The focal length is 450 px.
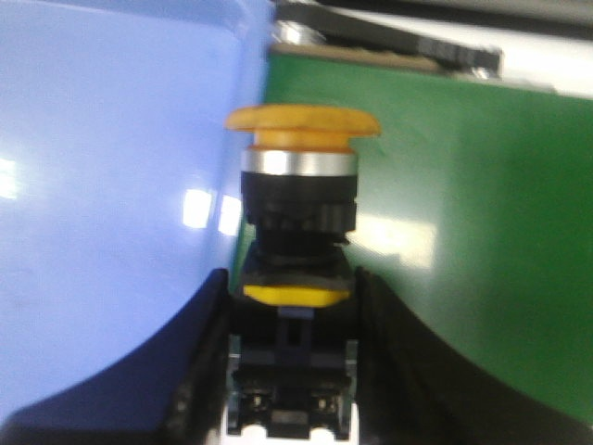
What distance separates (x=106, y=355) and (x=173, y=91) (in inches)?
6.31

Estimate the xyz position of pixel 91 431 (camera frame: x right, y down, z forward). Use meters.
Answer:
(-0.025, 0.028, 0.057)

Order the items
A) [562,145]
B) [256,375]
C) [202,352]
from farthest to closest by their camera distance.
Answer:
[562,145] → [256,375] → [202,352]

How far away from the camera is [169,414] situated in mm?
62

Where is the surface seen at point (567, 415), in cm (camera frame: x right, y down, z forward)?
(4.0, 3.1, 6.7)

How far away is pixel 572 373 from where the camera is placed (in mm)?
211

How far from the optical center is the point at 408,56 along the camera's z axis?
0.22 metres

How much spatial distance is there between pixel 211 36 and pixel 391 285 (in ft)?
0.57

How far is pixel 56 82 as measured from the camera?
10.70 inches

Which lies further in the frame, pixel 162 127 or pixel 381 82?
pixel 162 127

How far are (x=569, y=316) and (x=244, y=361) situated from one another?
172 millimetres

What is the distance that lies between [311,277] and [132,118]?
20.7cm

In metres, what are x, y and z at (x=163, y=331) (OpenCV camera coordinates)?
(-0.026, 0.025, 0.090)

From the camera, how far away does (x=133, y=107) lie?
0.892 ft

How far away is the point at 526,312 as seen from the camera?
21.1cm

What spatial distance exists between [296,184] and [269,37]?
14.1cm

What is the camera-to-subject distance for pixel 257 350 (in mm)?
109

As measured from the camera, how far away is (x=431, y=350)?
0.278 feet

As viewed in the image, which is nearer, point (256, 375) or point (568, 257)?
point (256, 375)

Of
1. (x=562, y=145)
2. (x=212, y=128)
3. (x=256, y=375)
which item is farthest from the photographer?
(x=212, y=128)

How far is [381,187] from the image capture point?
0.21m

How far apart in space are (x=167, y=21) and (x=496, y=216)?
21.2cm

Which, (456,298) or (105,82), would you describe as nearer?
(456,298)
